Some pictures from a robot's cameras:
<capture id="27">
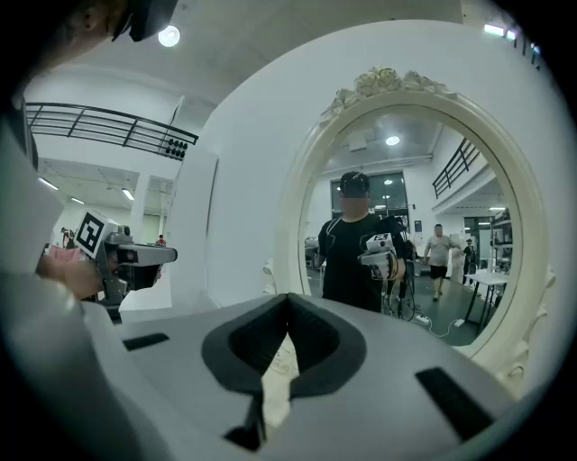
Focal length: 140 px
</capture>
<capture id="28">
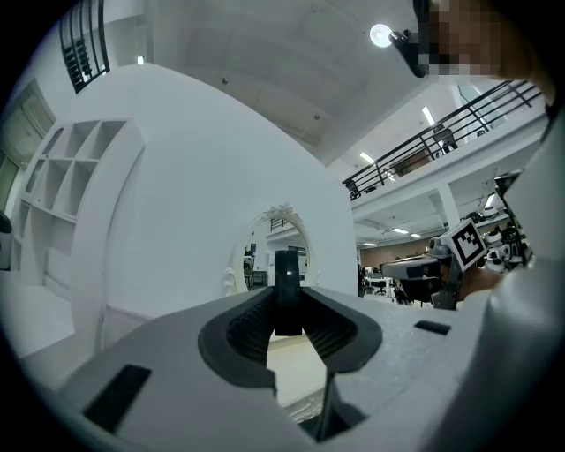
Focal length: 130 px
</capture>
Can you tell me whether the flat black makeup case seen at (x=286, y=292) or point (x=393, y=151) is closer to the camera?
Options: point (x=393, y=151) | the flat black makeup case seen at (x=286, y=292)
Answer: the flat black makeup case seen at (x=286, y=292)
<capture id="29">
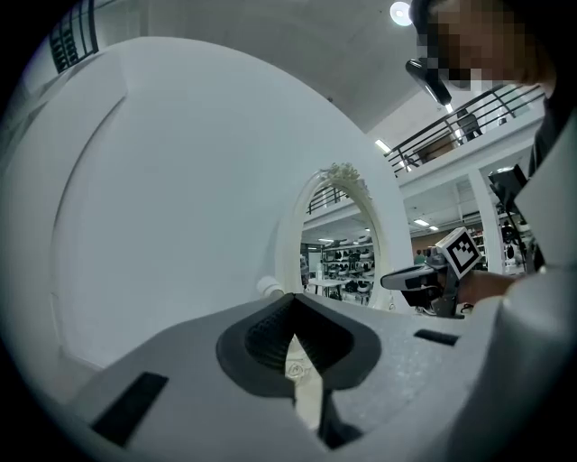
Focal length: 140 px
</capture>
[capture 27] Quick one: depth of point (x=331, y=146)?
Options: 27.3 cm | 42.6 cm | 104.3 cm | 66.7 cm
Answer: 27.3 cm
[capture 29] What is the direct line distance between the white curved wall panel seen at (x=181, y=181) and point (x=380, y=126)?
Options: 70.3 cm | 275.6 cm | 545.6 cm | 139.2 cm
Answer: 545.6 cm
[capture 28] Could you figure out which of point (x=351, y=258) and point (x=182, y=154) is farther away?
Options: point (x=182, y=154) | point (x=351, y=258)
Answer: point (x=351, y=258)
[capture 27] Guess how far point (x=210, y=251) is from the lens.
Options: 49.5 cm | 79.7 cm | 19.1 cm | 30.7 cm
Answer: 79.7 cm
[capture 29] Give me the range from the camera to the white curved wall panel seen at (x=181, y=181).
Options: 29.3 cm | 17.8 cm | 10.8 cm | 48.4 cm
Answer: 29.3 cm
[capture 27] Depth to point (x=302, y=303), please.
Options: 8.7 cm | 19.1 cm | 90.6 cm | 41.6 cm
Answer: 8.7 cm
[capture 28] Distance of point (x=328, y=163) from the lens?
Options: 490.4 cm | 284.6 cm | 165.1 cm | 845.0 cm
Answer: 490.4 cm
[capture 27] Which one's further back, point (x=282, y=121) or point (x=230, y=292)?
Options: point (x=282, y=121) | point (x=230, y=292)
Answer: point (x=230, y=292)
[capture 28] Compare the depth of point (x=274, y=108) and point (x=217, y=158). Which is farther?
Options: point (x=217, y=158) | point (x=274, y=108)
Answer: point (x=274, y=108)
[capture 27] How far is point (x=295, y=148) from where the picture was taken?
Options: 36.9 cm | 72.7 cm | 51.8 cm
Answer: 36.9 cm
